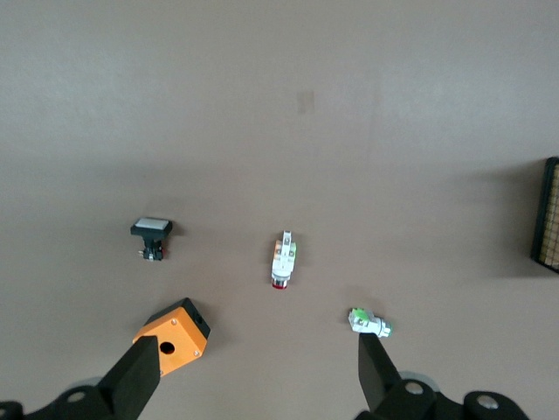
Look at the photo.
What is the distance between the camera and the orange box located at 172,333 in centimeters?

47.5 cm

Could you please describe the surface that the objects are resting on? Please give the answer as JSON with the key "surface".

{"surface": "plain, smooth grey-beige surface"}

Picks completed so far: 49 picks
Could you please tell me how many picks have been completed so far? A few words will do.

49 picks

what depth is the spot located at 153,234 at
Measure in centimeters.

47.4 cm

Tell me by how much the point at 41,334 is farther from the camera than the point at 96,112. Measure in centimeters.

8.6 cm

Give the depth of the point at 385,120 relative to the camera. Measure in centimeters.

46.8 cm

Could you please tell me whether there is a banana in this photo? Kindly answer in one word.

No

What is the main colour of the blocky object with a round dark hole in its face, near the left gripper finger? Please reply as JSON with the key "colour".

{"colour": "orange"}

